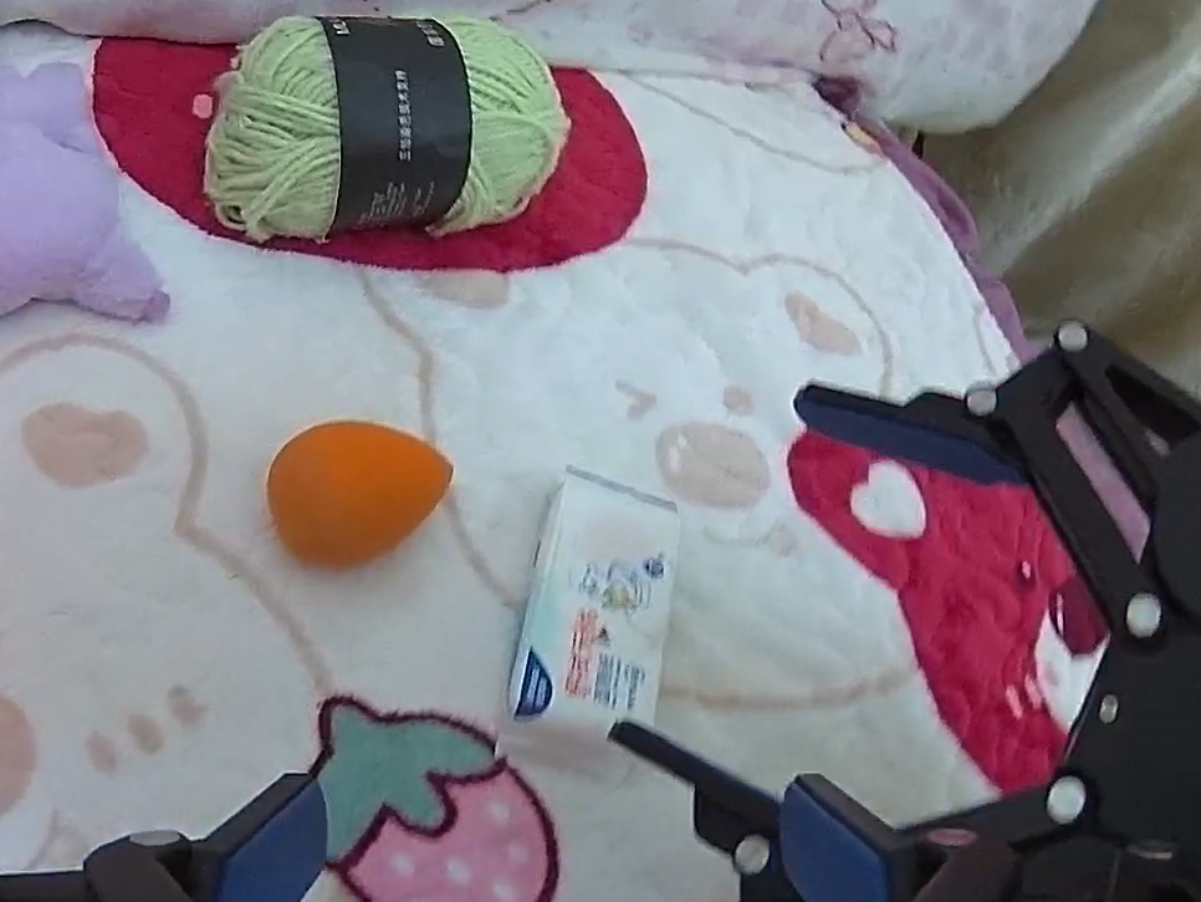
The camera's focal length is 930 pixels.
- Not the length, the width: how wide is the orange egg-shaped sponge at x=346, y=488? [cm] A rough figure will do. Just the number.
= 4
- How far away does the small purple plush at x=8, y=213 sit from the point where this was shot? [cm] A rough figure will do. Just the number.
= 22
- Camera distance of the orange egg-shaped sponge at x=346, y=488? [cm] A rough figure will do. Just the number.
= 24
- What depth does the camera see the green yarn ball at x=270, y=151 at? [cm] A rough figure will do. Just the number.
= 25
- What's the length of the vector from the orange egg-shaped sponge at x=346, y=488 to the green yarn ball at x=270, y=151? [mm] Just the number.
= 112
